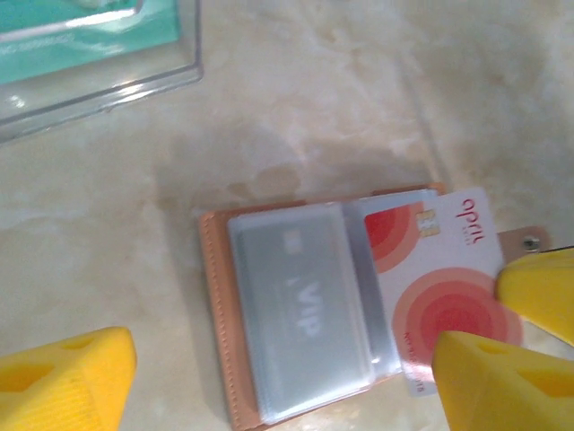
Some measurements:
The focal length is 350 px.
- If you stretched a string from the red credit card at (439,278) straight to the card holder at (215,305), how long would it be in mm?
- Close to 102mm.
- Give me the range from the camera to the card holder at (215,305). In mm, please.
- 165mm or so.
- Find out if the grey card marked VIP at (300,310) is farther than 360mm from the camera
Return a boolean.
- False
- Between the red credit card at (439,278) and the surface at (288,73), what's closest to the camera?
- That's the red credit card at (439,278).
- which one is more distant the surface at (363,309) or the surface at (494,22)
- The farther one is the surface at (494,22).
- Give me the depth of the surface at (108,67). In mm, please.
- Its depth is about 160mm.
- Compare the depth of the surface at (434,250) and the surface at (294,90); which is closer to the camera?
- The surface at (434,250) is nearer the lens.
